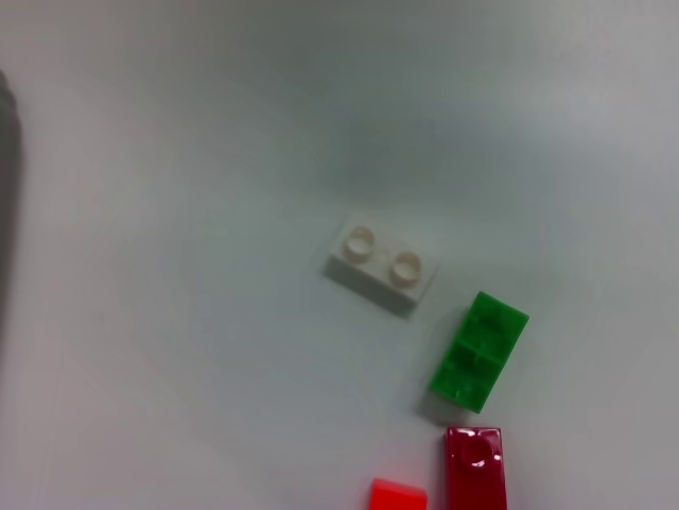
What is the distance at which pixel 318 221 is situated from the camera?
20.9 cm

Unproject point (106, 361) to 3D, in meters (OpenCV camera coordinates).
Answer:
(-0.071, 0.032, 0.205)

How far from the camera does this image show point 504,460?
7.58 inches

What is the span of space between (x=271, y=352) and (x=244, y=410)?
1.9 centimetres

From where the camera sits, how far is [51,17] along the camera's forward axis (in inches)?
8.97

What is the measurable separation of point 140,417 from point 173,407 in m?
0.011

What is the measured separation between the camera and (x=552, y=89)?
211 millimetres

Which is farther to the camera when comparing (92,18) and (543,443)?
(92,18)

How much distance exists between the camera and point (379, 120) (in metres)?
0.213

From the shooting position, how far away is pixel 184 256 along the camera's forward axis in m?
0.210

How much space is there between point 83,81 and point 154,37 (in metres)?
0.028

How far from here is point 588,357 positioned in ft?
0.643

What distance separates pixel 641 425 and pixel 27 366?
0.618 feet

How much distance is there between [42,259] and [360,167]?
0.353 ft

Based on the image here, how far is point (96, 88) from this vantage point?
22.2cm

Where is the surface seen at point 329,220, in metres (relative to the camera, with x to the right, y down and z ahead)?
(-0.001, -0.013, 0.208)

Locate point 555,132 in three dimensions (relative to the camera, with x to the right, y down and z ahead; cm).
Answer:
(7.1, -4.1, 20.8)

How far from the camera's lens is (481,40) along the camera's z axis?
215mm

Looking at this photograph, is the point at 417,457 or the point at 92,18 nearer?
the point at 417,457

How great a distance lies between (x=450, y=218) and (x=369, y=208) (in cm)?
2.6
